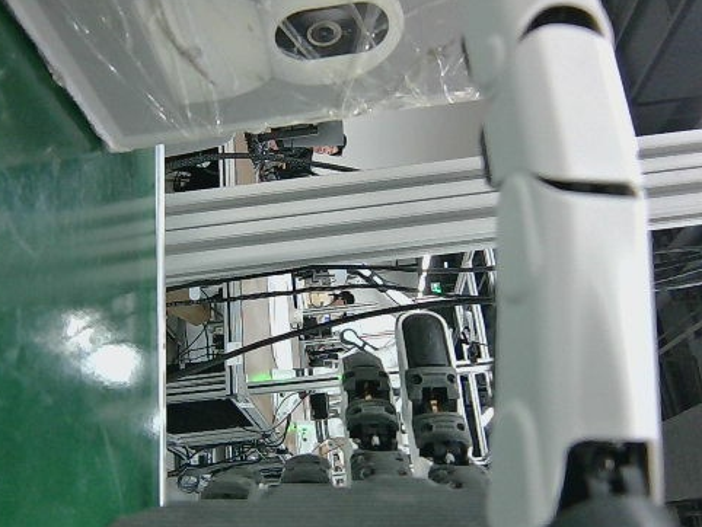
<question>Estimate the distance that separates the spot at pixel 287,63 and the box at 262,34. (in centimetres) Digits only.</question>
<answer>1.5</answer>
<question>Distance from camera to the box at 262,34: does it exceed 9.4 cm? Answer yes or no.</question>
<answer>yes</answer>
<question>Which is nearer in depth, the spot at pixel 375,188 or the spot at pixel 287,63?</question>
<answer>spot at pixel 287,63</answer>
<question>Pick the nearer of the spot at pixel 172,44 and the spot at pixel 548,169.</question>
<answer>spot at pixel 548,169</answer>
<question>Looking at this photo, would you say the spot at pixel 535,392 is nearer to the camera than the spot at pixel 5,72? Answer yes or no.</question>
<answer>yes</answer>
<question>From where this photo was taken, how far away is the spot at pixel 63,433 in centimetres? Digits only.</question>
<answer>18.8</answer>
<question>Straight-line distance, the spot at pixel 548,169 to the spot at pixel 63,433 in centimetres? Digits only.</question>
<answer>16.3</answer>
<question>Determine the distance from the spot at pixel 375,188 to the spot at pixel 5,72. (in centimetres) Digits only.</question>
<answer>30.5</answer>
